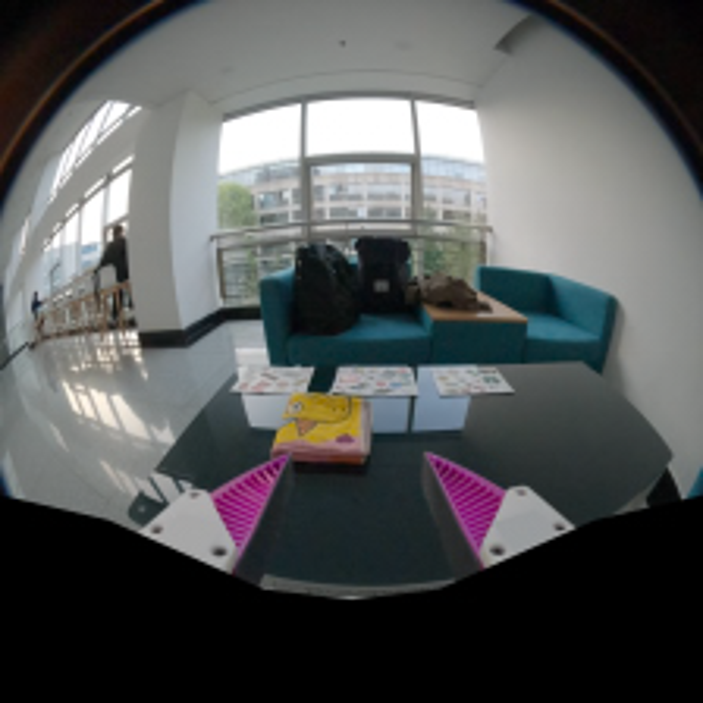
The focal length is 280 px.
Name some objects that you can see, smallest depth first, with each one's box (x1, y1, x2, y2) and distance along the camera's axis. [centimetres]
1. yellow book: [273, 392, 370, 464]; 49.4 cm
2. white sticker sheet: [433, 367, 515, 395]; 68.4 cm
3. white sticker sheet: [330, 367, 417, 395]; 70.7 cm
4. white sticker sheet: [232, 367, 314, 395]; 71.9 cm
5. black backpack: [295, 245, 361, 336]; 105.9 cm
6. teal sofa: [260, 267, 430, 367]; 111.5 cm
7. teal sofa: [474, 267, 615, 373]; 129.9 cm
8. black backpack: [355, 239, 411, 314]; 143.4 cm

